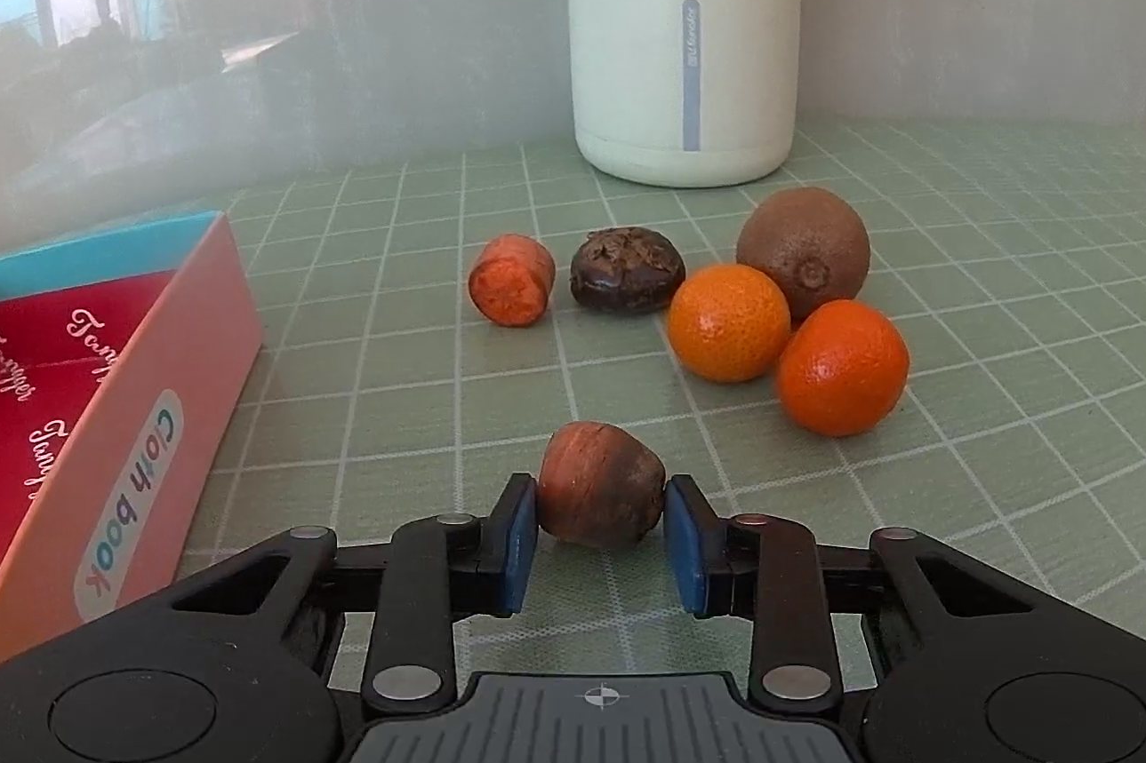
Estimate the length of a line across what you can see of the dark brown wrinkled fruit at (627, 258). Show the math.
Actual span ≈ 3.4 cm
Edges: (627, 227), (627, 313)
Apparent span = 313 - 227 = 86 px
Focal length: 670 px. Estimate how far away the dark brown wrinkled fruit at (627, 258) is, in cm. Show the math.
Depth = focal length × actual span / apparent span = 670 × 3.4 / 86 = 26.5 cm
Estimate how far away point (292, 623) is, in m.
0.070
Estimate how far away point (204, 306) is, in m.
0.195
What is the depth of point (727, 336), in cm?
20.6
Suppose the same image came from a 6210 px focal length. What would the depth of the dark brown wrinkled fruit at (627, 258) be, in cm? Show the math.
Depth = focal length × actual span / apparent span = 6210 × 3.4 / 86 = 245.5 cm
